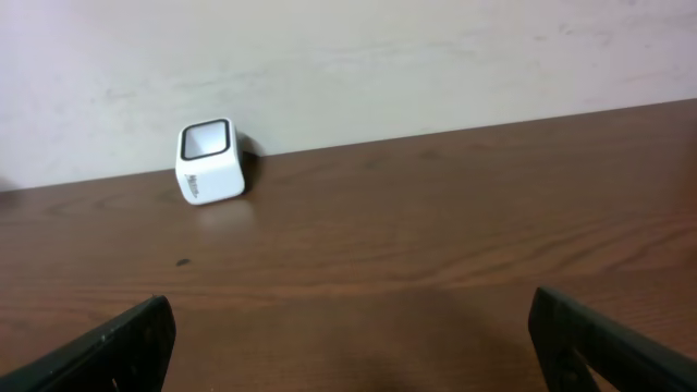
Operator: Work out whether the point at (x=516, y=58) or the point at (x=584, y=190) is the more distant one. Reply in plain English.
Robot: Of the two, the point at (x=516, y=58) and the point at (x=584, y=190), the farther is the point at (x=516, y=58).
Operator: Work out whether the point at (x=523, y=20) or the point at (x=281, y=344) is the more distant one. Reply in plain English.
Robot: Of the two, the point at (x=523, y=20) and the point at (x=281, y=344), the farther is the point at (x=523, y=20).
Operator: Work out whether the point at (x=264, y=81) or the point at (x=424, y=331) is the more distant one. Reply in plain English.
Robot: Of the two, the point at (x=264, y=81) and the point at (x=424, y=331), the farther is the point at (x=264, y=81).
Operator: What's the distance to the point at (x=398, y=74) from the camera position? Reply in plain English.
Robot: From the viewpoint of this photo, the point at (x=398, y=74) is 553 millimetres away.
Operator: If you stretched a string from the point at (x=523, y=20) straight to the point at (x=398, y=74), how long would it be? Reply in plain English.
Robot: Measured point to point, the point at (x=523, y=20) and the point at (x=398, y=74) are 192 millimetres apart.
